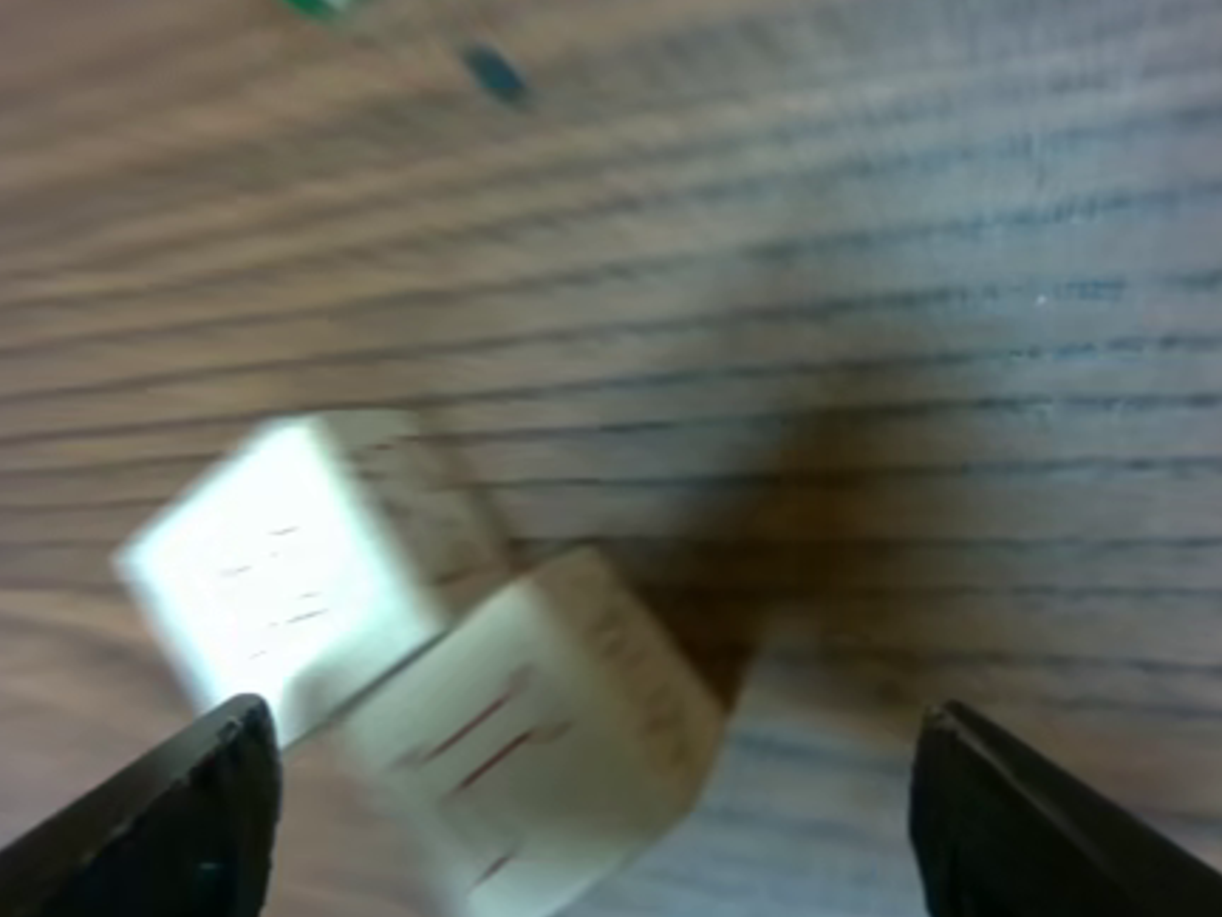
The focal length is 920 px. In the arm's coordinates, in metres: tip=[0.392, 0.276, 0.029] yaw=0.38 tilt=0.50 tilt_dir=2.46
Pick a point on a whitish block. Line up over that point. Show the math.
Whitish block: pixel (312, 561)
Where the gripper would land: (596, 740)
Gap right in the picture ≈ -0.035 m
Gap up in the picture ≈ 0.017 m
Picture right, in the arm's axes = (cos(yaw), sin(yaw)) = (cos(0.38), sin(0.38)) = (0.929, 0.371)
Picture up, in the arm's axes = (-sin(yaw), cos(yaw)) = (-0.371, 0.929)
Move = gap right × picture right + gap up × picture up = -0.035 × (0.929, 0.371) + 0.017 × (-0.371, 0.929) = (-0.039, 0.003) m
New position = tip + move = (0.392, 0.276) + (-0.039, 0.003) = (0.353, 0.279) m
Length of the move = √((-0.039)² + 0.003²) = 0.039 m
Lined up to begin with (within 0.02 m)? 0.039 ≥ 0.02, so no
